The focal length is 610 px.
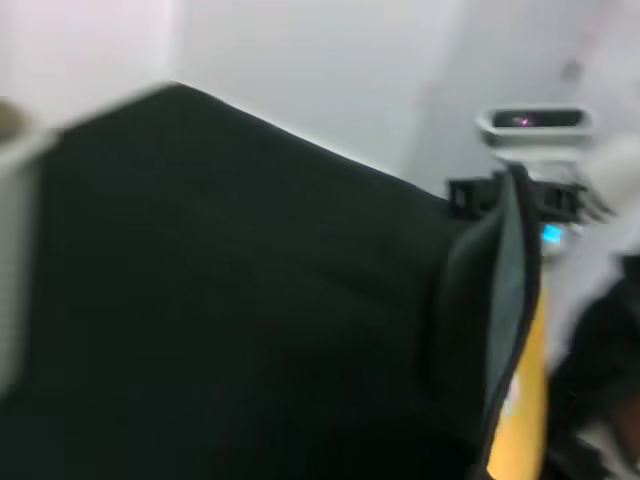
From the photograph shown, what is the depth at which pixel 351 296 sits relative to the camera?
27.97 inches

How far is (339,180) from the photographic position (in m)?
0.95

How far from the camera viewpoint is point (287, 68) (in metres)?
0.97

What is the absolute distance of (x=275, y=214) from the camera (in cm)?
80.9

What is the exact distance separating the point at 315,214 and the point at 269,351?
288 millimetres

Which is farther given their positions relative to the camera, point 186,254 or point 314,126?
point 314,126

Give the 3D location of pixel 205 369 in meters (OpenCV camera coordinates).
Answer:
(-0.098, 0.115, 0.555)

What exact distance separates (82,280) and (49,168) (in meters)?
0.20

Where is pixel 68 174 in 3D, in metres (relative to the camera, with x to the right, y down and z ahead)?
(-0.293, -0.082, 0.736)

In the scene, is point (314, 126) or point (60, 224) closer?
point (60, 224)

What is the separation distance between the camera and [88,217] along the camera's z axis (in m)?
0.68

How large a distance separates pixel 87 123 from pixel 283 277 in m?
0.38

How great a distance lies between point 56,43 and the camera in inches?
29.52

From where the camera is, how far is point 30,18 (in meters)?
0.69

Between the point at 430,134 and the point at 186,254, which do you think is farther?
the point at 430,134

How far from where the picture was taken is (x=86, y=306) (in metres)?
0.57

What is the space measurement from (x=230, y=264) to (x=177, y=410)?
21.5 centimetres

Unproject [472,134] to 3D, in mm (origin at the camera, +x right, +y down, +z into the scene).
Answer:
(251, -171, 965)

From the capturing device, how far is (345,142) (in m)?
1.01

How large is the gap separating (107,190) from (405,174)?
49.5 centimetres

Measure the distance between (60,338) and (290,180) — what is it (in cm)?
44.9
